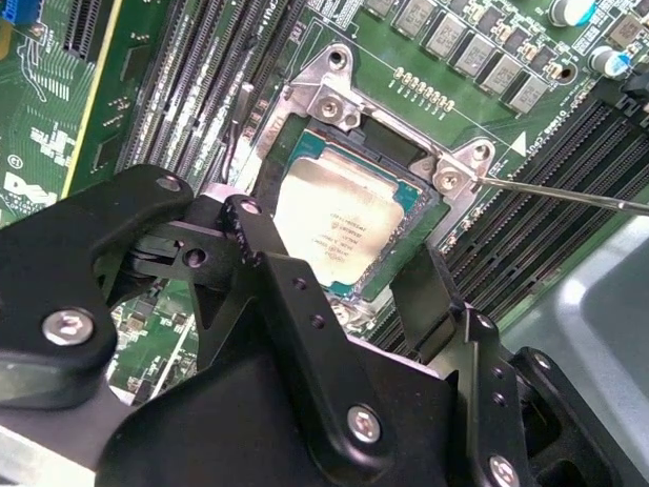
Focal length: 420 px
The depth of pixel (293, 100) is 0.134 metres.
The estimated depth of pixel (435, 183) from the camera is 0.142 metres.
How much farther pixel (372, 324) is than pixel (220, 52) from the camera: 0.055 metres.
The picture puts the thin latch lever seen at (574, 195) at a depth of 0.111 metres.
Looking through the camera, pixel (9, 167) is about 0.151 metres away.
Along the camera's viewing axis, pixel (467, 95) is 0.132 metres out.
